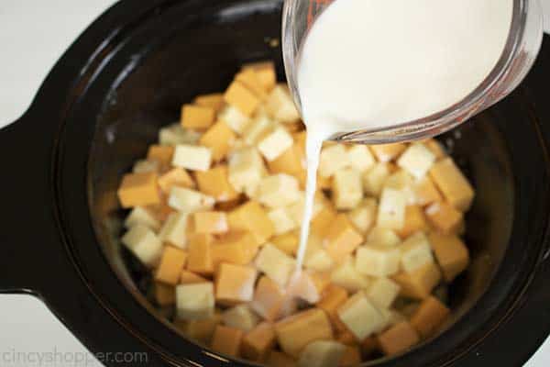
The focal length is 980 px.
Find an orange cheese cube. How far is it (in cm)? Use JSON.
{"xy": [302, 330], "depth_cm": 43.0}
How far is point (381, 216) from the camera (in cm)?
45.9
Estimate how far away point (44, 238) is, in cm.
38.9
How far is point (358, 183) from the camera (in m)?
0.47
